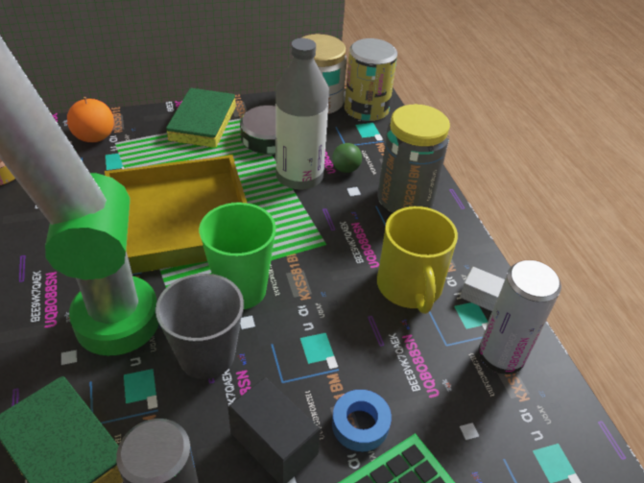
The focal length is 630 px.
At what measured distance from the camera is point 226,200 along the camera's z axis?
0.860 m

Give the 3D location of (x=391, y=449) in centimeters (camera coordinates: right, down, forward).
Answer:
(6.7, 20.1, 60.6)

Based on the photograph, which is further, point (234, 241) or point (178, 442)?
point (234, 241)

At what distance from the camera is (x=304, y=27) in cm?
131.6

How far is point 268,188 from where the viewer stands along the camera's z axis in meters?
0.886

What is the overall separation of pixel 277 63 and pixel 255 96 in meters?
0.342

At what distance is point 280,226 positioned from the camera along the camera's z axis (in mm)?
834

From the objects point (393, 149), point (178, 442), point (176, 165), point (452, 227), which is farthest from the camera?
point (176, 165)

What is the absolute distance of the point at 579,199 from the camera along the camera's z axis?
221.6cm

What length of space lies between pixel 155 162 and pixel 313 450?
0.501 metres

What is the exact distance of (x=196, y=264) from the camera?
2.556 feet

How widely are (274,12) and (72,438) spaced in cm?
96.0

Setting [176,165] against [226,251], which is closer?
[226,251]

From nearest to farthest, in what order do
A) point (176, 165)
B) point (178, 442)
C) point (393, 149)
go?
point (178, 442) < point (393, 149) < point (176, 165)

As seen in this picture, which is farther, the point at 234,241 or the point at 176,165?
the point at 176,165

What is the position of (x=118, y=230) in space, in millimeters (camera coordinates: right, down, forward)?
(-185, -10, 579)

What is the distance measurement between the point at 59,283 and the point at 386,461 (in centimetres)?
42.8

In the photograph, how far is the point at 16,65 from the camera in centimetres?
48.3

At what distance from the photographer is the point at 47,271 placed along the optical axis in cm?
76.0

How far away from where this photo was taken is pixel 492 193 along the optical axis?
7.263 ft

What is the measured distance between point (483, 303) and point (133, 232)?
0.444m

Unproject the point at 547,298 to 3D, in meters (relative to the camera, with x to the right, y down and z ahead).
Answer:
(0.215, 0.054, 0.594)

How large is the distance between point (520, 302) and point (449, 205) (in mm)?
299
